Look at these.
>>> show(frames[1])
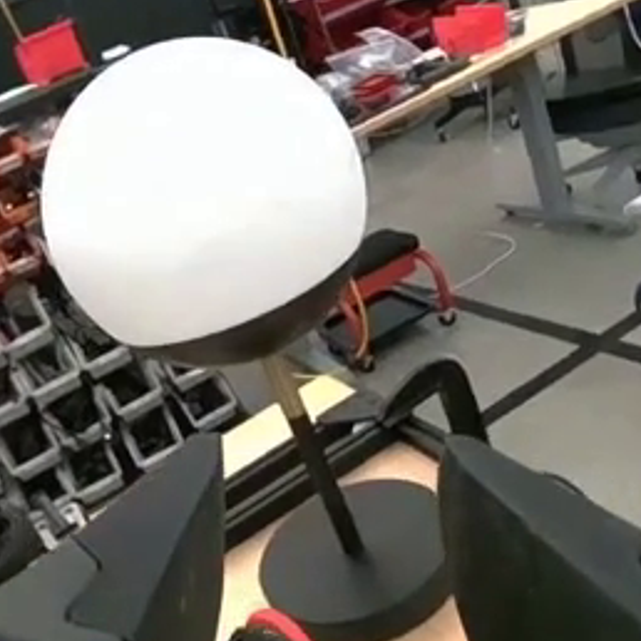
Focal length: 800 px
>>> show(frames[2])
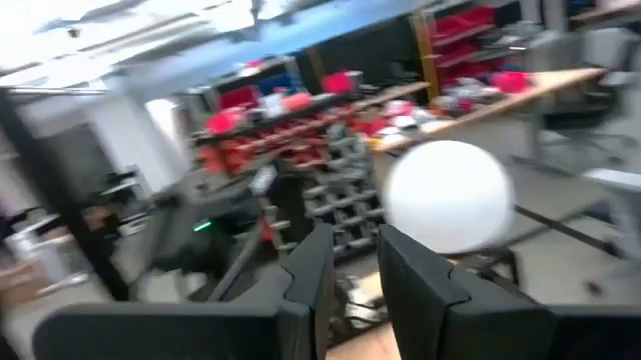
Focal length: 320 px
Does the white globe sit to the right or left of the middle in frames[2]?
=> right
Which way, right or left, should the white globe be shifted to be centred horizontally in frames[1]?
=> right
